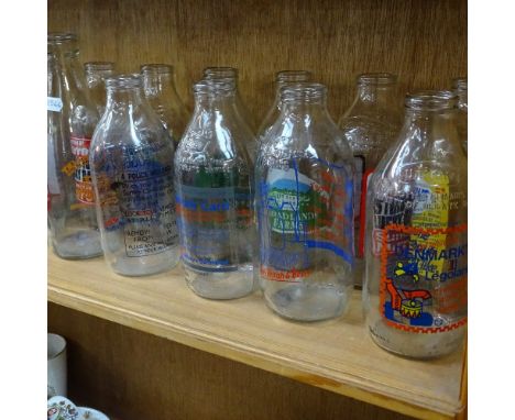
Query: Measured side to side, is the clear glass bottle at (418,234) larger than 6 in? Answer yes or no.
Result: no
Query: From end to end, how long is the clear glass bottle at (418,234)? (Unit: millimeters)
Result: approx. 170 mm
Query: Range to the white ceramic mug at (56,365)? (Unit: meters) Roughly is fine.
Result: approx. 0.96 m
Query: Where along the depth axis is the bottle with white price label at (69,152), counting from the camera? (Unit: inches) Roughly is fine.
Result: approx. 30 in
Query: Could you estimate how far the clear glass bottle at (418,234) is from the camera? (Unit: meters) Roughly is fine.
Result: approx. 0.57 m
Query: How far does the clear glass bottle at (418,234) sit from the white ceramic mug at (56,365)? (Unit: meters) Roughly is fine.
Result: approx. 0.52 m
